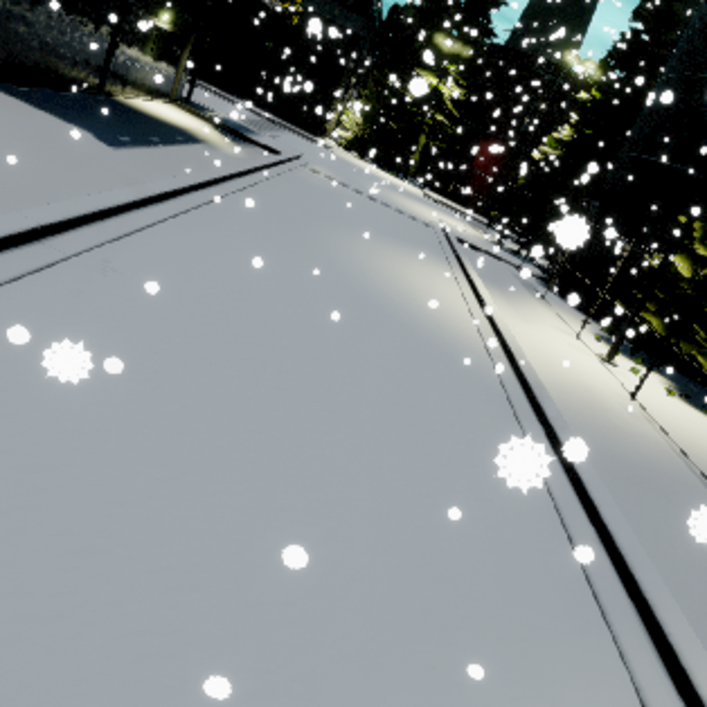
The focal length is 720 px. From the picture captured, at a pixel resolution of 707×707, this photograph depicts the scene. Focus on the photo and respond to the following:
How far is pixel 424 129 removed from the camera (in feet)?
191

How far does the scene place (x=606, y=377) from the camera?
17.4 meters

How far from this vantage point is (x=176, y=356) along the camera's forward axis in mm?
7841

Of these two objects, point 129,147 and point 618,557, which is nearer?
point 618,557

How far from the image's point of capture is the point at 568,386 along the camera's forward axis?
1515 centimetres

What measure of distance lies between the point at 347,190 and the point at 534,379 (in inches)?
844

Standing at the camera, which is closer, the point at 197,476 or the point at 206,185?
the point at 197,476

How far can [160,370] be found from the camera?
7369 mm

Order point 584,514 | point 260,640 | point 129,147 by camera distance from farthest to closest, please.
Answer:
point 129,147 → point 584,514 → point 260,640

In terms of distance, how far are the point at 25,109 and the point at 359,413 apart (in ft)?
39.7

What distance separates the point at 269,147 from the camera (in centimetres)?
3208

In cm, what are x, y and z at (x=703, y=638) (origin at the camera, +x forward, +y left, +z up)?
(720, -374, -304)

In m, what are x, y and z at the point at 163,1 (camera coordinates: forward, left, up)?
(26.96, 6.50, 12.05)

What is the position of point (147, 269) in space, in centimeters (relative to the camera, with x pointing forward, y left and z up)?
(1024, 279, 110)

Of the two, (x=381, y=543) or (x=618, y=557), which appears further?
(x=618, y=557)

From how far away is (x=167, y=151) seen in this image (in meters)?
21.1

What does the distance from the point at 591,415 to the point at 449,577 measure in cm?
864

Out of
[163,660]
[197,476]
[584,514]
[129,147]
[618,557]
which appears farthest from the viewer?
[129,147]

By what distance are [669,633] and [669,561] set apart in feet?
9.77

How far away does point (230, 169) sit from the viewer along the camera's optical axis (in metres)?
20.2

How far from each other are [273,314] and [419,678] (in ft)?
22.9

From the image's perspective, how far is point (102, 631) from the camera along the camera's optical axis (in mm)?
3910

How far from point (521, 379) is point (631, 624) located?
23.4ft
